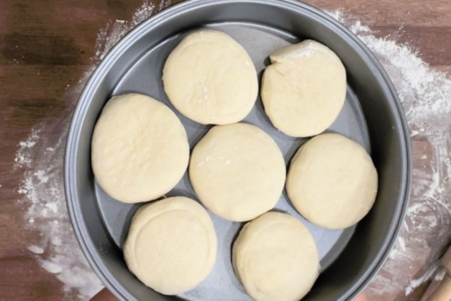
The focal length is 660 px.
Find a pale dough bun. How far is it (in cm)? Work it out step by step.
Pixel: (138, 149)
Endpoints: (135, 94), (141, 201)
Span in the image = √((141 − 135)² + (201 − 94)²) = 107 px
True span ≈ 7.5 cm
Depth = focal length × true span / span in the image = 660 × 7.5 / 107 = 46.3 cm
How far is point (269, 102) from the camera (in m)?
0.478
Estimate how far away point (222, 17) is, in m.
0.488
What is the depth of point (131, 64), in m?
0.486
